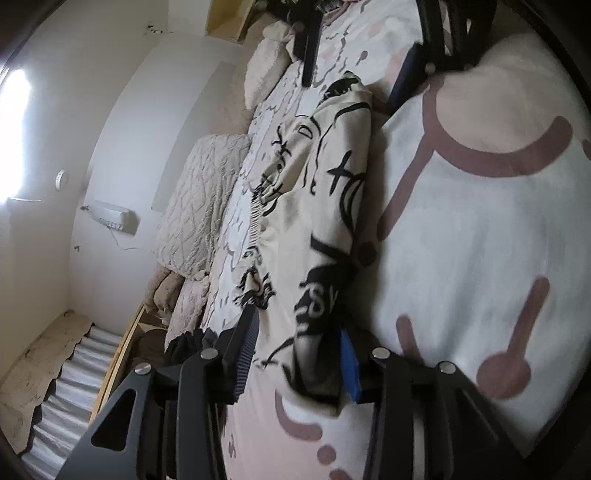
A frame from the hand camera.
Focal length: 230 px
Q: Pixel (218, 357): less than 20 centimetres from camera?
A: yes
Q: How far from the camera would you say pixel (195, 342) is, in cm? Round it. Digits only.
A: 42
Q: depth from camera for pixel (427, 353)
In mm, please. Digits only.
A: 68
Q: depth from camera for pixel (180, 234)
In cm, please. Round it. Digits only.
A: 91
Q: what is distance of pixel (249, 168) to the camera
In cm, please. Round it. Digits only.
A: 66
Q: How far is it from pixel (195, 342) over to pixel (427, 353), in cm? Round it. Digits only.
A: 46
